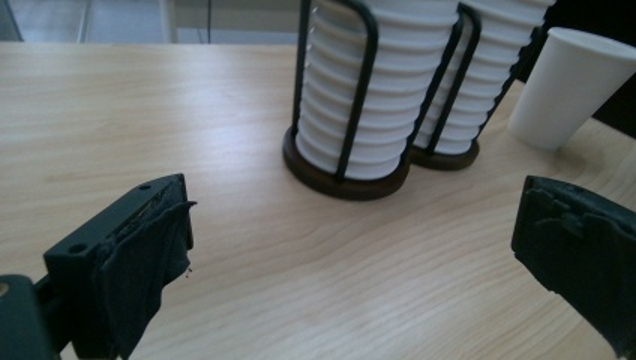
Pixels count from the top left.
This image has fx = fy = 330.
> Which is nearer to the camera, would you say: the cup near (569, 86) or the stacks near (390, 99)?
stacks
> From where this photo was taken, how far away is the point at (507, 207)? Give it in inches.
10.6
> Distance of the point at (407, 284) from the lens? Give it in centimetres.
19.4
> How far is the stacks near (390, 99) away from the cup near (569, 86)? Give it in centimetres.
23.5
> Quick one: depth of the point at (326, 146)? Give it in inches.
9.1
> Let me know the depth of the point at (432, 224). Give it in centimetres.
23.8
